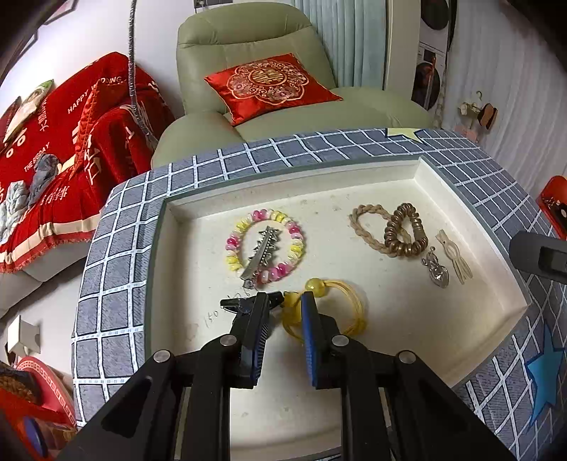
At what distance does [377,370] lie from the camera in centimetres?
6.5

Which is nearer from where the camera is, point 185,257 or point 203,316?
point 203,316

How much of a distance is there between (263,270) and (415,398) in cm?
13.1

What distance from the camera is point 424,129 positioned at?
34.6cm

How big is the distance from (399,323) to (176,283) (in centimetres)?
17.2

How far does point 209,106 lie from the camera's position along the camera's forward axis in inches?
30.49

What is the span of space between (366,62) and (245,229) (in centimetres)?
112.8

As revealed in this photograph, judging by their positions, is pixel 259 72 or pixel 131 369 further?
pixel 259 72

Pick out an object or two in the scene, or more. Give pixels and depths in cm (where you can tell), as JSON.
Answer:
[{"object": "black hair clip", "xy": [245, 303]}, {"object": "silver clip", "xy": [262, 250], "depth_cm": 16.7}, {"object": "cream tray", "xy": [408, 174], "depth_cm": 22.8}, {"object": "yellow hair tie", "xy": [330, 309]}]

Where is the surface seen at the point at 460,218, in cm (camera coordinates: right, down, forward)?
(18.4, -2.5, 17.6)

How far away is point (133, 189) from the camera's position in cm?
25.2

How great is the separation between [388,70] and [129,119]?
46.35 inches

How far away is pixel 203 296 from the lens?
153 mm

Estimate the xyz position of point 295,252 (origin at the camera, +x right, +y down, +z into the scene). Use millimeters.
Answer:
(7, 8, 168)

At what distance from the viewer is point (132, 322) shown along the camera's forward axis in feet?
0.46

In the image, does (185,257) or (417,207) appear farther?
(417,207)

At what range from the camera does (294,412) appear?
0.10 metres

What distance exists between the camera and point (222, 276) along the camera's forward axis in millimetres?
163
